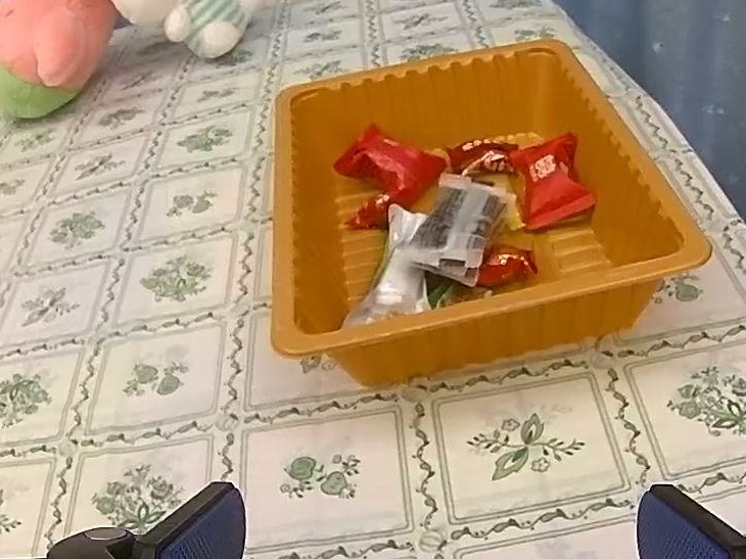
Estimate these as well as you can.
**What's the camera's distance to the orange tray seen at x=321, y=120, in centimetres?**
Approx. 53.7cm.

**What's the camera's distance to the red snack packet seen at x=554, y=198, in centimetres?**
Approx. 47.2cm.

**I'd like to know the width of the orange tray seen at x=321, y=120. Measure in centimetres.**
Approx. 21.2cm.

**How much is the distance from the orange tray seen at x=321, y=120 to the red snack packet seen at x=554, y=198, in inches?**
Approx. 7.2in.

